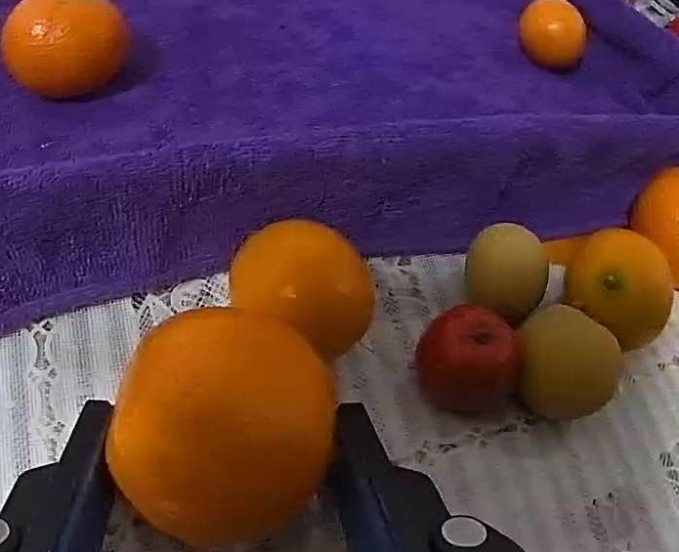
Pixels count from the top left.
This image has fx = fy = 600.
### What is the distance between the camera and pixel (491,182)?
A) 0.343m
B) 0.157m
B) 0.157m

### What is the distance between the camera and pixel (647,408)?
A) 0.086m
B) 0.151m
B) 0.151m

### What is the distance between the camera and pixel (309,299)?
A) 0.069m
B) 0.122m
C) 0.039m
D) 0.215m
B) 0.122m

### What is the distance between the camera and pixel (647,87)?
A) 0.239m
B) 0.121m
A) 0.239m

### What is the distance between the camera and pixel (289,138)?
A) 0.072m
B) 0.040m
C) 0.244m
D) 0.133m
D) 0.133m

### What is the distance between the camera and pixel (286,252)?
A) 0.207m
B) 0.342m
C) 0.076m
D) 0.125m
D) 0.125m

